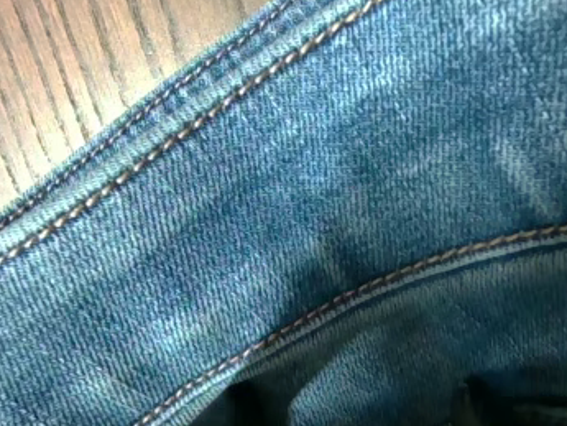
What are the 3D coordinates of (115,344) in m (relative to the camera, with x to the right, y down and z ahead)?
(-0.030, 0.024, 0.101)

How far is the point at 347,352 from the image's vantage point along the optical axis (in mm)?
90

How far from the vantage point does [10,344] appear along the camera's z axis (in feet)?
0.358

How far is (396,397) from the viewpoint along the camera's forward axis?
90 mm

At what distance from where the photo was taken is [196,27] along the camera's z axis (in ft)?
0.315

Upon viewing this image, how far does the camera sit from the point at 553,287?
7.9cm

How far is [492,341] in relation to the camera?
8.4cm

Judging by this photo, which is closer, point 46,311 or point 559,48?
point 559,48

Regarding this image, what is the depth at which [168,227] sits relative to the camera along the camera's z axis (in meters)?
0.095

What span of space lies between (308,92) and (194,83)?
0.020 metres

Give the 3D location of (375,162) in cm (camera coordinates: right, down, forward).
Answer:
(1.5, -0.8, 8.4)

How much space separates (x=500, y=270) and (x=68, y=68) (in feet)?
0.278

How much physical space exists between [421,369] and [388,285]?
16 mm

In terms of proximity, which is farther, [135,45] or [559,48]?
[135,45]

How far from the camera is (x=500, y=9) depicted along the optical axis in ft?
0.248

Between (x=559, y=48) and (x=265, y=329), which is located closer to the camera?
(x=559, y=48)

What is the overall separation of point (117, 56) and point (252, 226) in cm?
4.0

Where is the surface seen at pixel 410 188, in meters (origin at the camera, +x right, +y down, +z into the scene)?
(0.020, -0.004, 0.083)

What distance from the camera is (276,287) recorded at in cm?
9.2

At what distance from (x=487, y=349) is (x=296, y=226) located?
3.8cm

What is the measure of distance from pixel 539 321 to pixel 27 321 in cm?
9.3
